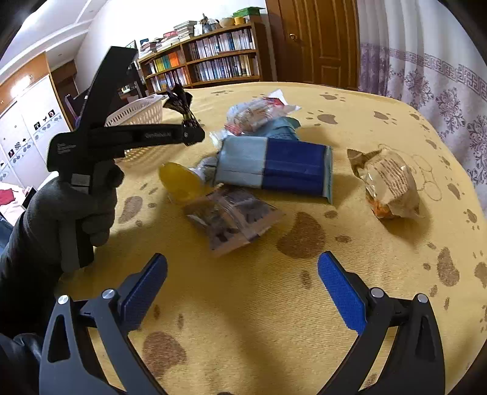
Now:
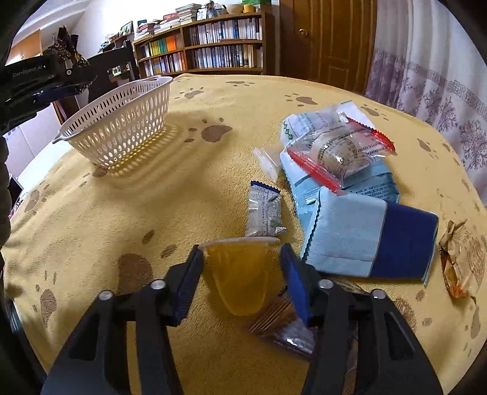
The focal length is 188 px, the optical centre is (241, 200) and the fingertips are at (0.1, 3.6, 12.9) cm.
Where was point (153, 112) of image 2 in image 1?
[148, 122]
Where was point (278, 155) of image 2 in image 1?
[221, 131]
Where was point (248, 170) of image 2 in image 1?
[206, 146]
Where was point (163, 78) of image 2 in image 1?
[157, 96]
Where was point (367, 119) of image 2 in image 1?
[281, 96]
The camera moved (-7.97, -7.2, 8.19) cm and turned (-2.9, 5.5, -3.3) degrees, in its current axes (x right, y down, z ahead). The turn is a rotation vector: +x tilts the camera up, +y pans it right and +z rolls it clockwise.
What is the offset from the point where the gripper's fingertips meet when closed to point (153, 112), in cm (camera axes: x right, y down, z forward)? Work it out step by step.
In image 1: (148, 122)
Lens distortion: too large to triangulate
Estimated depth: about 19.2 cm
Right of the camera: about -10.8 cm
Down from the camera: about -10.7 cm
Offset = (right, down, depth) - fingertips = (-10.8, -10.7, 19.2) - (0.1, 3.6, 12.9) = (-10.9, -14.3, 6.3) cm
Between the fingers? no
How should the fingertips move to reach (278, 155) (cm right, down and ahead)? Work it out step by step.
In image 1: (221, 131)
Lens distortion: small
With the camera's turn undone = (221, 131) rotated by (2.9, -5.5, 3.3) degrees = (206, 117)
Shift in x = 206 - 278 = -72 px
Pixels from centre = 206 - 241 = -35 px
Depth = (focal length * move right - pixels from centre * move ahead) / shift = (188 * (-7.97) - (-35) * 8.19) / (-72) = (-1498.36 - (-286.65)) / (-72) = -1211.71 / (-72) = 16.8 cm
Right of the camera: about 3.4 cm
Down from the camera: about -4.2 cm
Offset = (right, down, depth) - fingertips = (3.4, -4.2, 16.8) - (0.1, 3.6, 12.9) = (3.3, -7.8, 3.9) cm
Between the fingers? no
